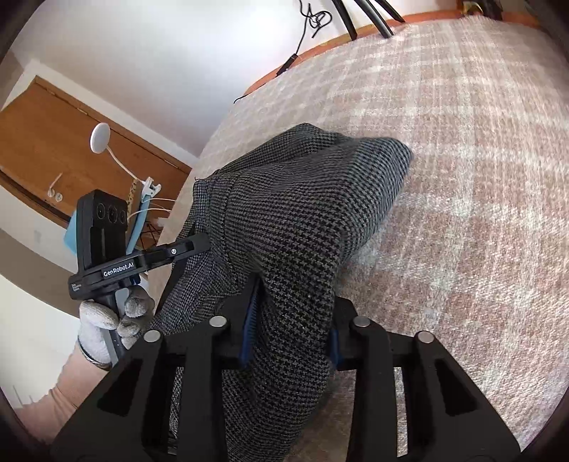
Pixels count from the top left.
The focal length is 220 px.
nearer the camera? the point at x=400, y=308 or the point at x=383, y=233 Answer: the point at x=400, y=308
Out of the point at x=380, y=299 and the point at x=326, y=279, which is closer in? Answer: the point at x=326, y=279
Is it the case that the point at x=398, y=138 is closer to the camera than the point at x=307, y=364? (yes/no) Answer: no
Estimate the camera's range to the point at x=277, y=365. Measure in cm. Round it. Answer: about 9 cm
